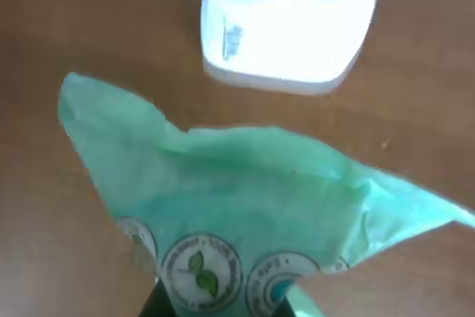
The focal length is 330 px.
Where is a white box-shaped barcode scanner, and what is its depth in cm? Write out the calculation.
Pixel: (288, 25)
Edges: (200, 34), (365, 34)
Apparent size = 365 - 200 = 165 px
Physical size ≈ 9.0 cm
Depth = focal length · physical size / apparent size = 330 · 9.0 / 165 = 18.0 cm
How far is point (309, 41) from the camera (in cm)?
17.5
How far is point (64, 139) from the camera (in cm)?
23.2
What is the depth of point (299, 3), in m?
0.167
